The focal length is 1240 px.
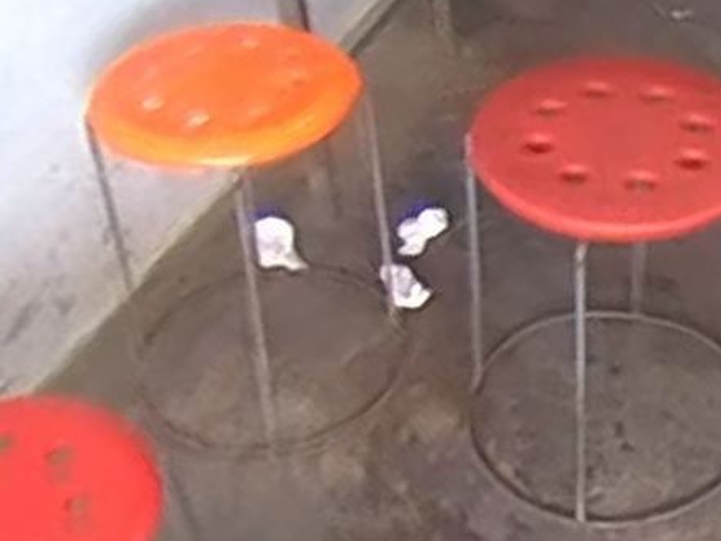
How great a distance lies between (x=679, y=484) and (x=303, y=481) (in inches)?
16.54

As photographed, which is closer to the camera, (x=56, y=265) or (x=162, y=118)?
(x=162, y=118)

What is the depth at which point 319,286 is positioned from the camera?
170.7 cm

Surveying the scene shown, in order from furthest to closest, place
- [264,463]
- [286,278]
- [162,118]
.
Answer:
[286,278] → [264,463] → [162,118]

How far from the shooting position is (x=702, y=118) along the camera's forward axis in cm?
121.7

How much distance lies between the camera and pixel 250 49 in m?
1.437

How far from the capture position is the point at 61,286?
5.154 feet

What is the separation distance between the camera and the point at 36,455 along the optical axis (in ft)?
3.761

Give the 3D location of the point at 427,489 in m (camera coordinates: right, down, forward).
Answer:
(0.078, 0.246, 1.402)

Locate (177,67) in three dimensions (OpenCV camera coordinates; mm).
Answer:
(-183, -211, 1360)

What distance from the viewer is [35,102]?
5.114 feet

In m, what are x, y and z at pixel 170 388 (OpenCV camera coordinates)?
(-0.220, 0.143, 1.577)

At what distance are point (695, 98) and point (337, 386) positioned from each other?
572mm

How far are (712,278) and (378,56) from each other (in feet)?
2.009

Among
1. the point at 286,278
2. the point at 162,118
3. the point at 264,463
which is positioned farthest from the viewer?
the point at 286,278

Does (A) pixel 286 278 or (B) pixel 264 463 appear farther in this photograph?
(A) pixel 286 278

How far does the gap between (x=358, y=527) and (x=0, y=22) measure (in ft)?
2.259

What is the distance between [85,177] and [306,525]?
1.756 feet

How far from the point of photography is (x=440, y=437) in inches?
57.58

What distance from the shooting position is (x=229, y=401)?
1.556m

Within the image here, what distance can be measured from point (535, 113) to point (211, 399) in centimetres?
55.9

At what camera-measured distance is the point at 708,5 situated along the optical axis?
2.166 metres
